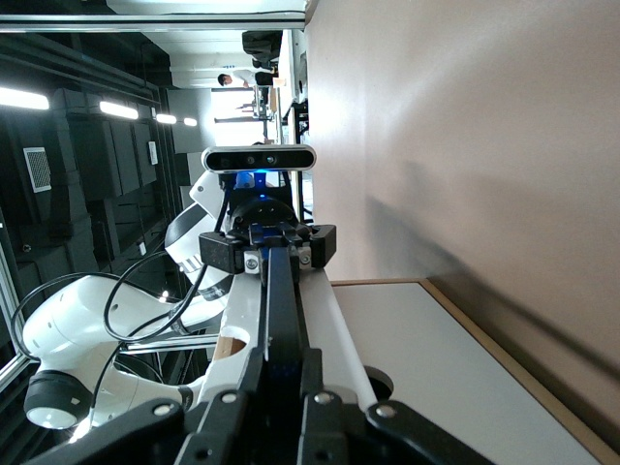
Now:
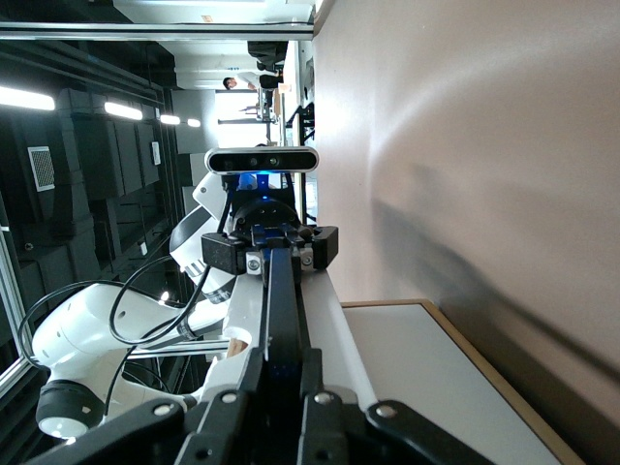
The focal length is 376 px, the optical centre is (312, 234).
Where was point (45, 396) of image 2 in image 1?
[33, 386]
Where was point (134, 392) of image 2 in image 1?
[126, 383]
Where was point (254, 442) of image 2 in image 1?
on the gripper
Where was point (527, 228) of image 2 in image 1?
[515, 199]
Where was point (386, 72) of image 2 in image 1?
[375, 55]
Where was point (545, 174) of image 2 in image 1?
[532, 141]
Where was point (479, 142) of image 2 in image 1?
[466, 116]
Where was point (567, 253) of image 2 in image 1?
[554, 220]
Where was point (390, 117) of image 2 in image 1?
[381, 101]
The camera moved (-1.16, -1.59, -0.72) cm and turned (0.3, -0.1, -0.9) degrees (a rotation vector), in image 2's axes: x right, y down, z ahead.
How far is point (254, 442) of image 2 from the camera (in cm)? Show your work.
Match in image 1: it moves with the camera, so can't triangulate
Estimated depth: about 12.7 cm
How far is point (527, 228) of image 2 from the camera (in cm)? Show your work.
Match in image 1: (515, 199)
Lens distortion: small
Corrected for the turn = (515, 199) rotated by (-0.3, 0.1, 0.9) degrees = (516, 204)
Disparity in y = 204 - 228 = -24 px
Pixels from centre = 204 - 234 = -30 px
Depth = (focal length * move down - pixels from centre * move ahead) / disparity = (376 * (-1.59) - (-30) * (-0.72)) / (-24) = (-597.84 - 21.6) / (-24) = -619.44 / (-24) = 25.8 cm
